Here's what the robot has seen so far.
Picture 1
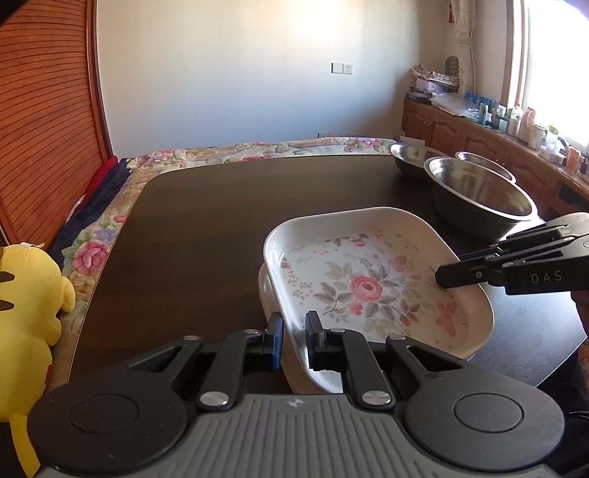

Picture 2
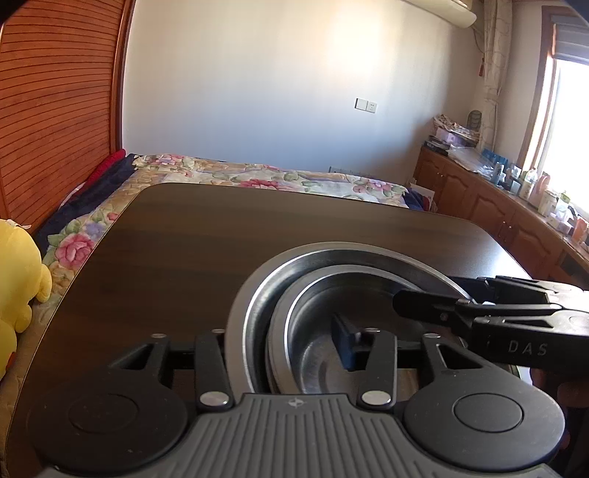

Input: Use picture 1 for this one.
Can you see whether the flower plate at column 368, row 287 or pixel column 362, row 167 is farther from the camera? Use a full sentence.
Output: In terms of distance to the camera, between the flower plate at column 368, row 287 and pixel column 362, row 167 the larger belongs to pixel column 362, row 167.
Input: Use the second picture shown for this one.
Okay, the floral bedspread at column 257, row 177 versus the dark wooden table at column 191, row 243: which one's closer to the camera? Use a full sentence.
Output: Comparing how far the floral bedspread at column 257, row 177 and the dark wooden table at column 191, row 243 are from the camera, the nearer is the dark wooden table.
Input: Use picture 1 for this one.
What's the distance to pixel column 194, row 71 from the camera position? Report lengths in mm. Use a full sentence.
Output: In camera coordinates, pixel column 194, row 71 has a depth of 1515 millimetres.
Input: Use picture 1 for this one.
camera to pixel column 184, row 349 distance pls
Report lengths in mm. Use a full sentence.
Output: The distance between the lens and pixel column 184, row 349 is 84 millimetres.
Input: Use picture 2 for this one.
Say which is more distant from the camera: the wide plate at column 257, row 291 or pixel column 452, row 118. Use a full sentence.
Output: Given the wide plate at column 257, row 291 and pixel column 452, row 118, the farther one from the lens is pixel column 452, row 118.
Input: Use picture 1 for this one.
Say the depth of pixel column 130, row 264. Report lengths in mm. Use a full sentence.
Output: In camera coordinates, pixel column 130, row 264 has a depth of 247 millimetres.
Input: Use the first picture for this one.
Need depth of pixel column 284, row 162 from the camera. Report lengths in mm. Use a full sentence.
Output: From the lens, pixel column 284, row 162 is about 438 millimetres away.
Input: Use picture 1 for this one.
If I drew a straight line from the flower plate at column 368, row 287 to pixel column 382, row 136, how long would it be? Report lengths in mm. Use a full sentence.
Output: Measured in 3D, the distance from the flower plate at column 368, row 287 to pixel column 382, row 136 is 2278 millimetres.
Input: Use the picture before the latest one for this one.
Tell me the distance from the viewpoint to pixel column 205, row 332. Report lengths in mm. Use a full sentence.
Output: Pixel column 205, row 332 has a depth from the camera of 191 millimetres.
